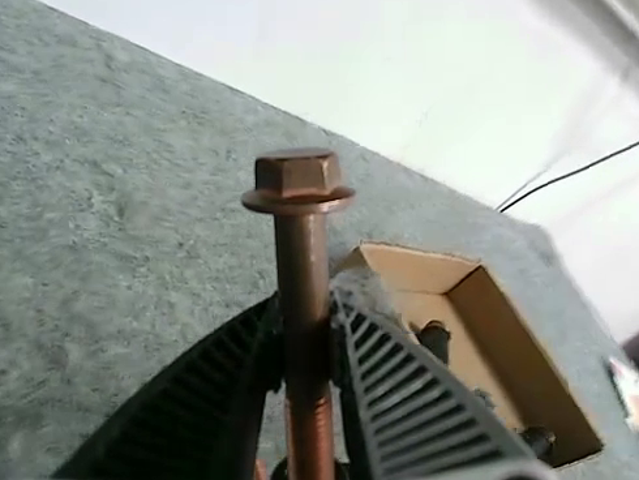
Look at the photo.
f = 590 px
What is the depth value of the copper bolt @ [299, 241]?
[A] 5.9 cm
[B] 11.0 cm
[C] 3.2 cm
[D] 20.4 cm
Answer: B
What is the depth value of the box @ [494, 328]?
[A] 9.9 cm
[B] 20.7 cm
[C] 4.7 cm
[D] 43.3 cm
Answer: D
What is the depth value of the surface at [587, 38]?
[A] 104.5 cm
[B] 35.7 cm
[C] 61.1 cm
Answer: C
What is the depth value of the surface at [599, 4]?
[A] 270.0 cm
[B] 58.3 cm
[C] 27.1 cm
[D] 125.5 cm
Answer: B
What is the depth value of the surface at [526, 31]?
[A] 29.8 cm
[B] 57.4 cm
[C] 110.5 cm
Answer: B
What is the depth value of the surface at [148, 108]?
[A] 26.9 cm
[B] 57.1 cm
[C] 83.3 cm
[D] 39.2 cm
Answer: D
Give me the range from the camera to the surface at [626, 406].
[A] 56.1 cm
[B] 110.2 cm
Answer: A
